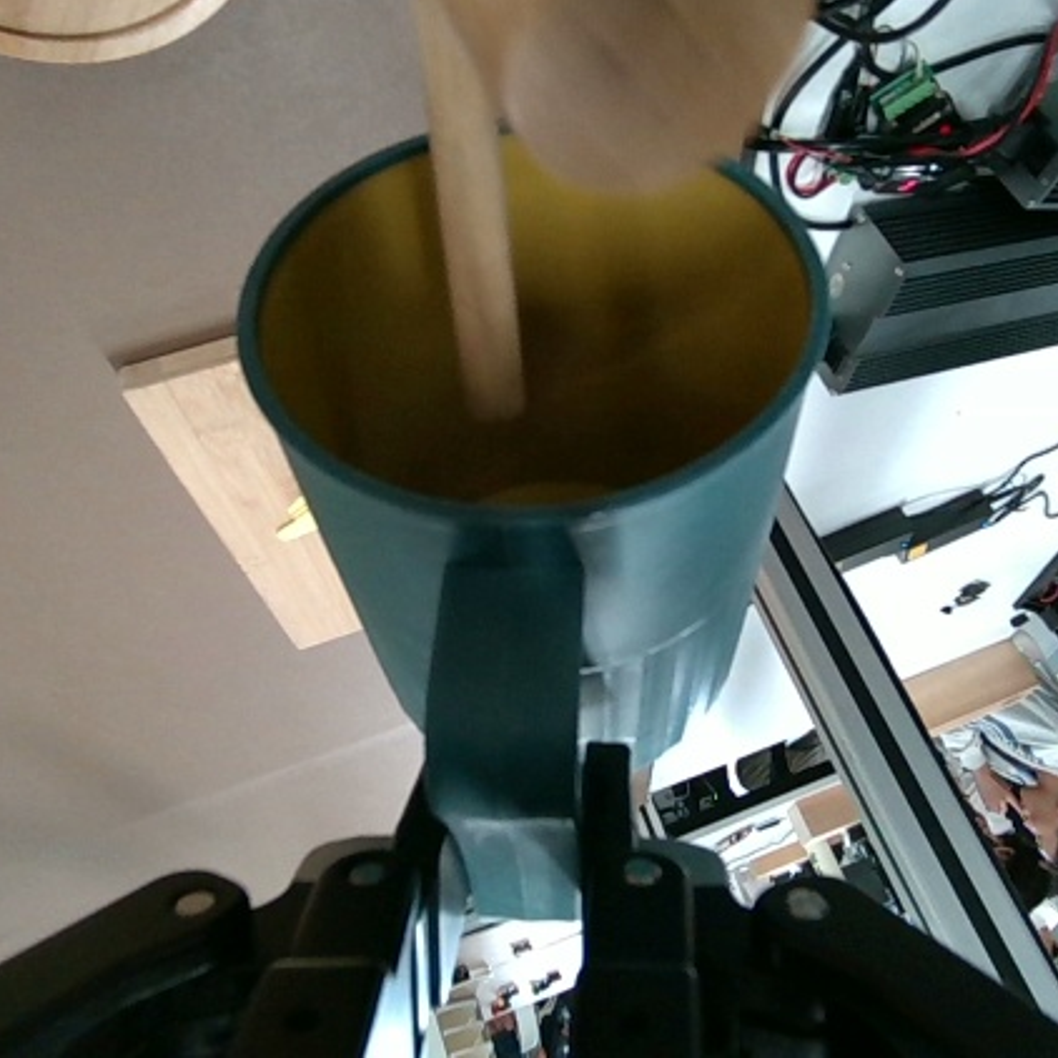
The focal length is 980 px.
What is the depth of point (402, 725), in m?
0.974
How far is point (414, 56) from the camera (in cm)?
38.6
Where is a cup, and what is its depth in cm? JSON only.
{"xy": [547, 567], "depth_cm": 11.9}
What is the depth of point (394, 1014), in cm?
10.0
